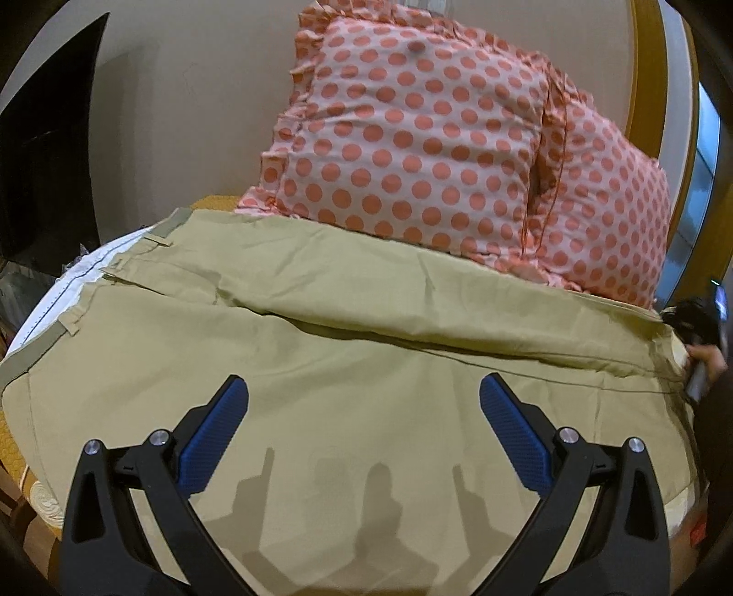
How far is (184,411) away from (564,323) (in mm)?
373

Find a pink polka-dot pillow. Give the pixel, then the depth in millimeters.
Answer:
(412, 137), 355 millimeters

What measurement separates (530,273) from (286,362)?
0.391 m

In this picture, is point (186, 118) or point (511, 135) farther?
point (186, 118)

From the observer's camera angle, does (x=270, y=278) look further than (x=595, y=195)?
No

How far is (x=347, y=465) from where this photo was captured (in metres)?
0.138

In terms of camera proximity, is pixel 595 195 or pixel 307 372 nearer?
pixel 307 372

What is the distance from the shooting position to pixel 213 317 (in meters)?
0.197

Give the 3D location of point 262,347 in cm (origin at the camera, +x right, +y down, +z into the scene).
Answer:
(-7.6, 3.3, 19.5)

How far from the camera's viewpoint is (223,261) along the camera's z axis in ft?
0.868

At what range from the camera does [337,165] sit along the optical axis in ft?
1.211

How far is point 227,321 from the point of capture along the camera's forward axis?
0.649ft

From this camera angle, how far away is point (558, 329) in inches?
10.30

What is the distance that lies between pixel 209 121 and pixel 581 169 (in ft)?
2.460

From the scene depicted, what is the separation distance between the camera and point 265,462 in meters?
0.129

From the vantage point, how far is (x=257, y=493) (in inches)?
4.43

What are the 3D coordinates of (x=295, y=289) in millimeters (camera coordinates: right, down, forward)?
(-59, -11, 234)

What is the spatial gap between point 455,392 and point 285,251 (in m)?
0.225
